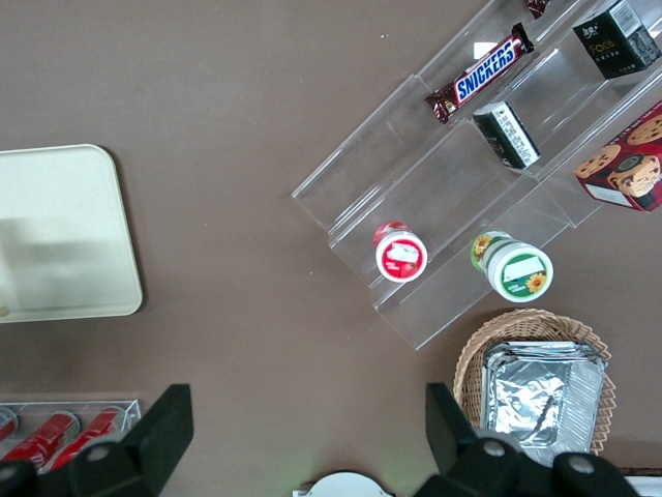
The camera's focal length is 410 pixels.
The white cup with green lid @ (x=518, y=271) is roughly 50 mm across.
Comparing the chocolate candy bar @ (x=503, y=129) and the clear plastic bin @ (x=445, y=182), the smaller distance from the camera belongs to the chocolate candy bar.
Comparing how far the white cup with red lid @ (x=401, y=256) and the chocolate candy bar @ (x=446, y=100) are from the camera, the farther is the chocolate candy bar.
